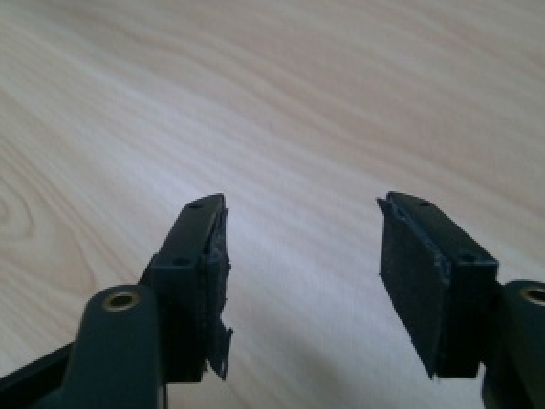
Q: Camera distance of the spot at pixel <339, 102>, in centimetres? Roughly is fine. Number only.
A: 20
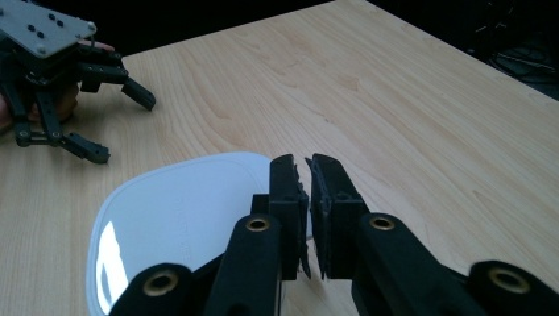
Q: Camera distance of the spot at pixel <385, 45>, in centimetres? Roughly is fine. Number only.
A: 42
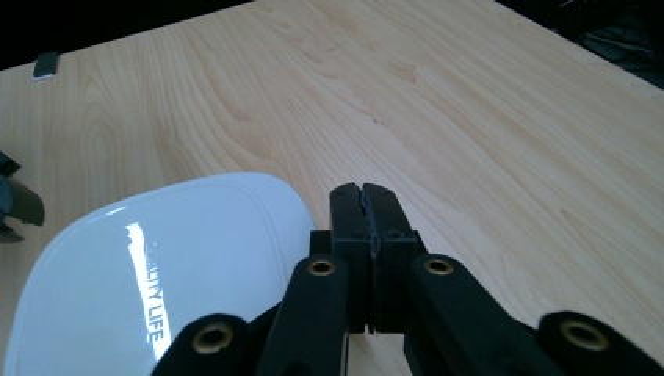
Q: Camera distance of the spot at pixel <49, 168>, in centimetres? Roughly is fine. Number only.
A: 28
